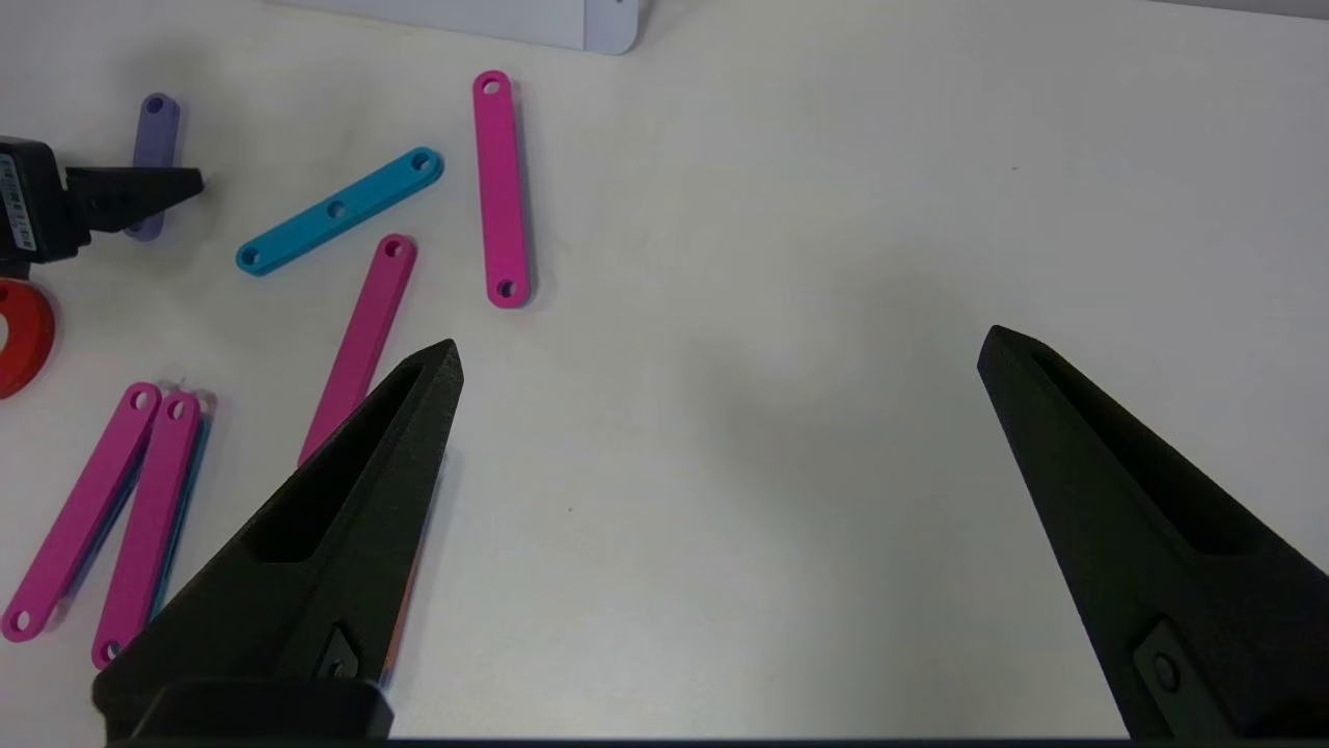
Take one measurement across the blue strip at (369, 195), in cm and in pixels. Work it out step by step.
Actual size ≈ 11.9 cm
Edge pixels: (239, 267), (441, 156)
Size in pixels = √((441 - 239)² + (267 - 156)²) = 230 px
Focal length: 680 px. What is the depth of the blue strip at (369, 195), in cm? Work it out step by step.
Distance = focal length × actual size / size in pixels = 680 × 11.9 / 230 = 35.2 cm
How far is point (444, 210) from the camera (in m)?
0.35
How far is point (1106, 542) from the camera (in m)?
0.09
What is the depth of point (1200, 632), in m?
0.07
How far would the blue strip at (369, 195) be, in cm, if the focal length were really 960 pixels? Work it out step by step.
Distance = focal length × actual size / size in pixels = 960 × 11.9 / 230 = 49.7 cm
